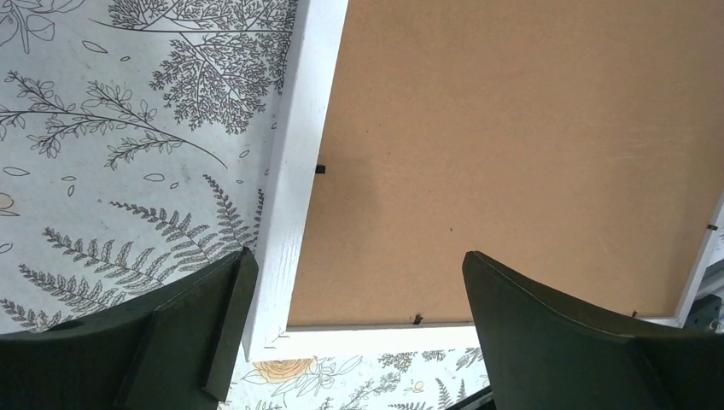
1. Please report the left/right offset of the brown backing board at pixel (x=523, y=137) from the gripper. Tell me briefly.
About 10.8 cm to the right.
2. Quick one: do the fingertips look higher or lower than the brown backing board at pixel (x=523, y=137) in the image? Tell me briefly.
In the image, the fingertips appear lower than the brown backing board at pixel (x=523, y=137).
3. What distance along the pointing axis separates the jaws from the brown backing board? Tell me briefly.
11.0 cm ahead.
